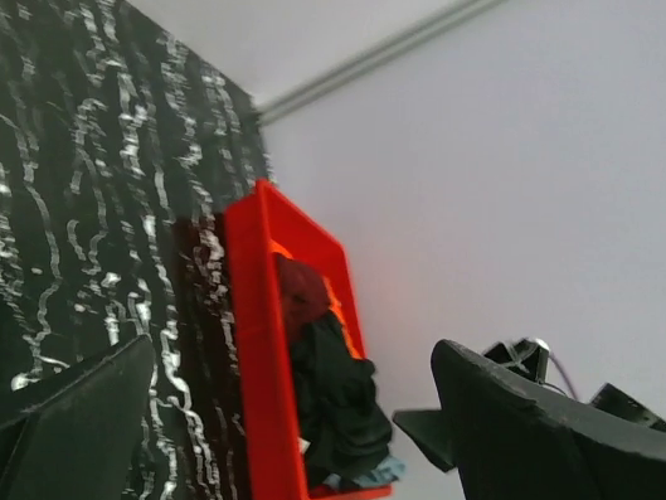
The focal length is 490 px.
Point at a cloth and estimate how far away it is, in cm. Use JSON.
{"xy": [345, 427], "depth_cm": 61.8}
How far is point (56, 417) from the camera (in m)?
0.09
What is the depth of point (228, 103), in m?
0.86
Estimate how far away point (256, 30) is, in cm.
80.4
